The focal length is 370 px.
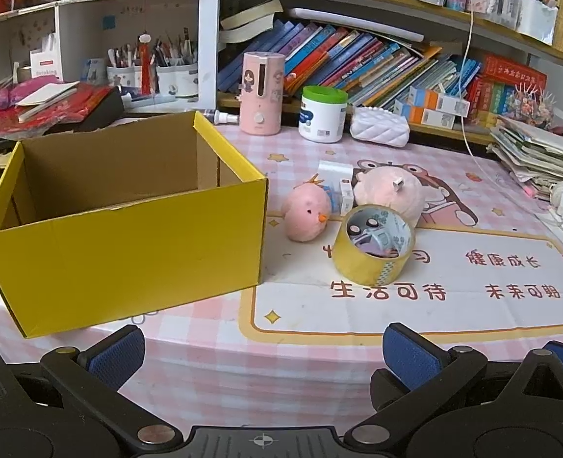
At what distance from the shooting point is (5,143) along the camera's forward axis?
0.543m

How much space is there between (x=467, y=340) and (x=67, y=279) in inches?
14.73

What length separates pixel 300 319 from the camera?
13.14 inches

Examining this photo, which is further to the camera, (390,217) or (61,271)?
(390,217)

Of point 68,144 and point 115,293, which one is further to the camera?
point 68,144

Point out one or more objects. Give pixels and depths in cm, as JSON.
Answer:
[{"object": "open yellow cardboard box", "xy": [127, 219], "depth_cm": 25.5}, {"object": "round pink plush", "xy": [387, 191], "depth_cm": 42.3}, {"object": "yellow tape roll", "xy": [371, 251], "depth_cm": 37.6}, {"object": "pink chick plush", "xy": [306, 214], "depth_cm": 41.5}, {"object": "small white box", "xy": [335, 174], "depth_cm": 52.0}]

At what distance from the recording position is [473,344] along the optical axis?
0.321 metres

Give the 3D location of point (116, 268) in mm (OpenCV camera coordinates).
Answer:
(-133, 31, 274)

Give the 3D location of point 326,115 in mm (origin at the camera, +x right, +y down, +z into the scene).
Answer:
(88, -220, 682)

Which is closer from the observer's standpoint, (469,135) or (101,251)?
(101,251)

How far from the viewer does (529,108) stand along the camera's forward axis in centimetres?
75.1

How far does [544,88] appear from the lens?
77.2 centimetres

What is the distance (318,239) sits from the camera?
1.447ft

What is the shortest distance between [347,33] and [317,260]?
606 millimetres

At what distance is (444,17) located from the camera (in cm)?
71.8

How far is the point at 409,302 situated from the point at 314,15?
64.2cm

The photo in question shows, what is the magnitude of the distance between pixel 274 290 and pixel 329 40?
0.648 metres

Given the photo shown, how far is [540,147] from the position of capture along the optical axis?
1.968 ft
